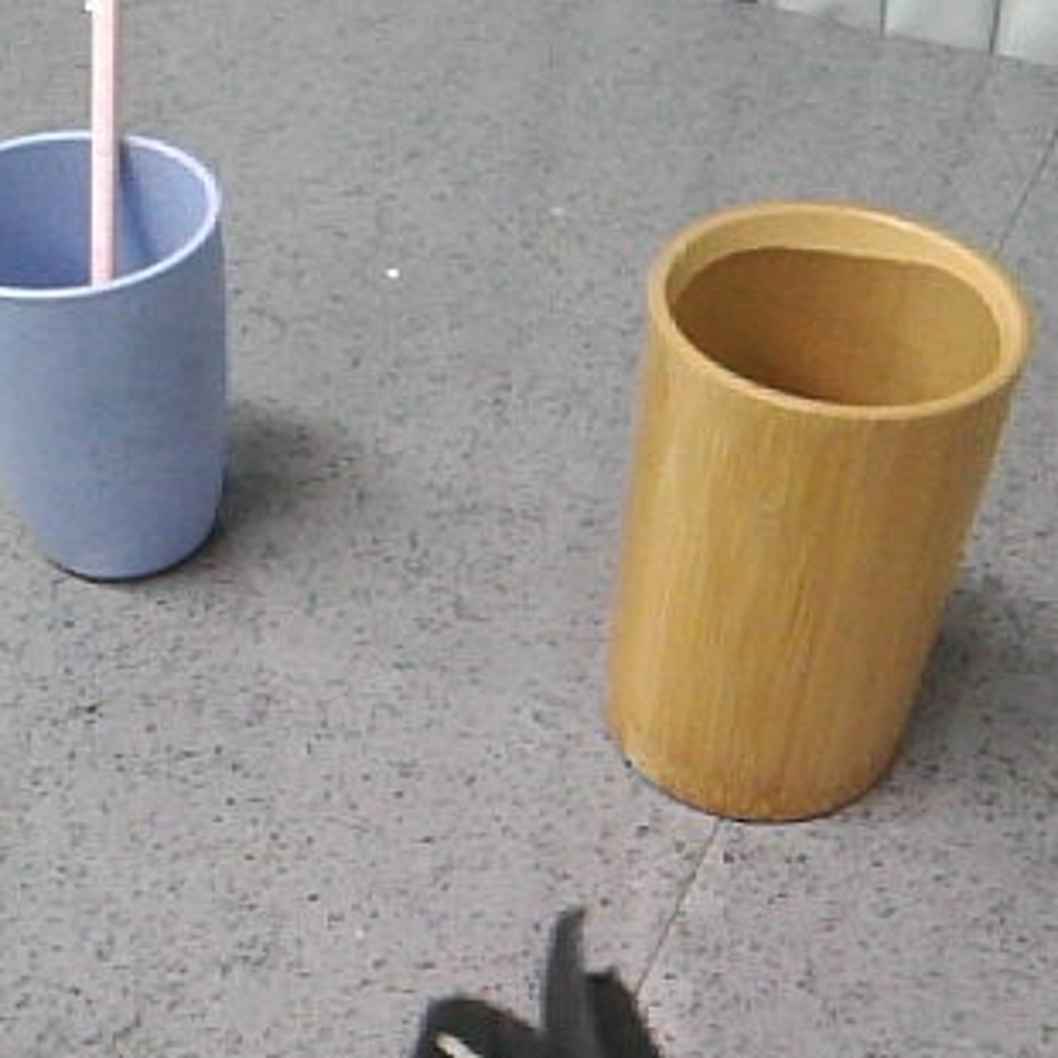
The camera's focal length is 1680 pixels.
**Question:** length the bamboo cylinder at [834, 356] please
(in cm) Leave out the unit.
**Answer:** 14.8

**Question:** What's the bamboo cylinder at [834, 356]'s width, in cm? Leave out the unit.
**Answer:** 7.6

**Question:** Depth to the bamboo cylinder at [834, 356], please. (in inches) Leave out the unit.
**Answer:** 16.1

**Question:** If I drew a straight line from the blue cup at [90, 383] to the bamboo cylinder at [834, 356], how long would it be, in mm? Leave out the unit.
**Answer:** 184

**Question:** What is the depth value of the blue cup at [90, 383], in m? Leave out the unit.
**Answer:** 0.420

